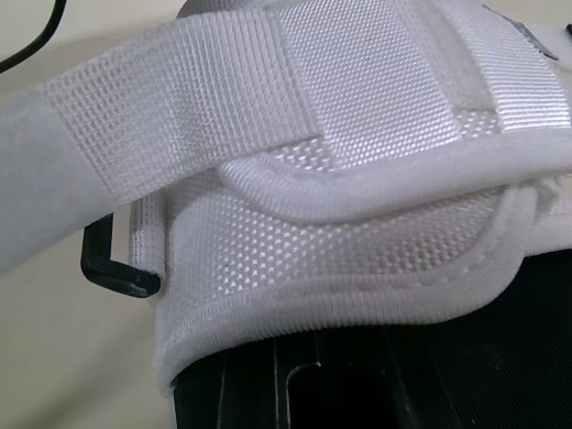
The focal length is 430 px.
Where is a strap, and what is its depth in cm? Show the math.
Pixel: (202, 92)
Edges: (49, 81), (113, 208)
Size in pixels = sqrt((113 - 49)**2 + (208 - 81)**2) = 142 px
True size ~ 2.4 cm
Distance from the camera = focal length * true size / size in pixels = 430 * 2.4 / 142 = 7.3 cm
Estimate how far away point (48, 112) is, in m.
0.072
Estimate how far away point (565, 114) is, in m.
0.069
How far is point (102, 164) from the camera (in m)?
0.075
